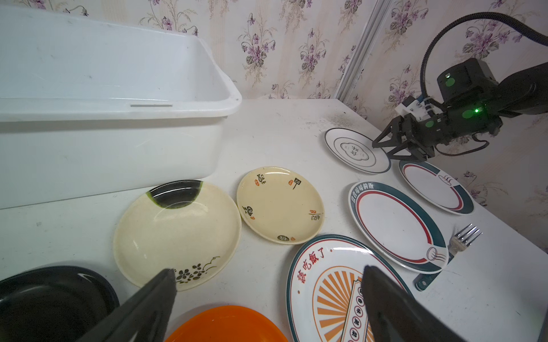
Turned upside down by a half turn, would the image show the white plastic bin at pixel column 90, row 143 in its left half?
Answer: no
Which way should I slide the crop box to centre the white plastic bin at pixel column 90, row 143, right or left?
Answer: left
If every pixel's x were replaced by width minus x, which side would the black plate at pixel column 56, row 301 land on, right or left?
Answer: right
